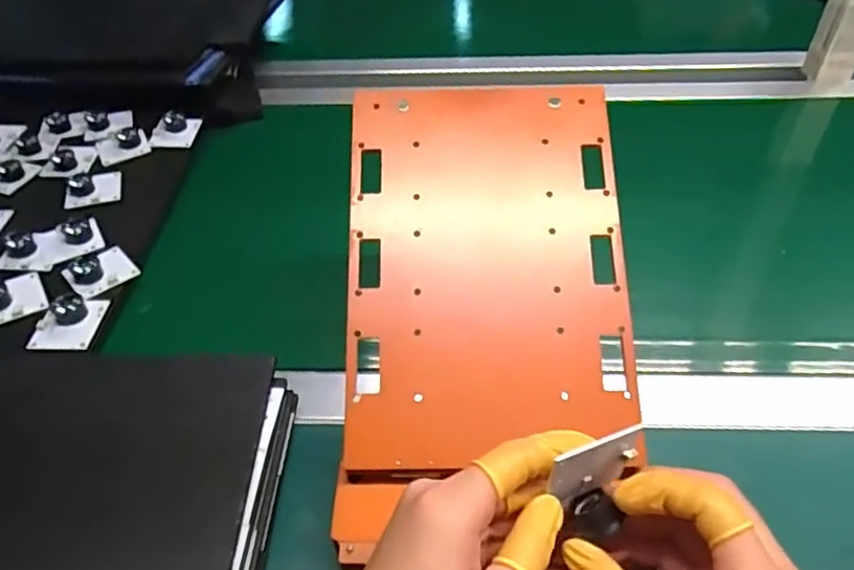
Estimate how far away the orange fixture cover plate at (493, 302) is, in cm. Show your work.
Edges: (461, 89), (461, 467)
Real size ≈ 22.0 cm
Apparent size = 467 - 89 = 378 px
Focal length ≈ 620 px
Distance from the camera = focal length * real size / apparent size = 620 * 22.0 / 378 = 36.1 cm
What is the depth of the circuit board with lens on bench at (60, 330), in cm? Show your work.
Edges: (25, 348), (110, 301)
Real size ≈ 7.2 cm
Apparent size = sqrt((110 - 25)^2 + (348 - 301)^2) = 97 px
Distance from the camera = focal length * real size / apparent size = 620 * 7.2 / 97 = 46.0 cm
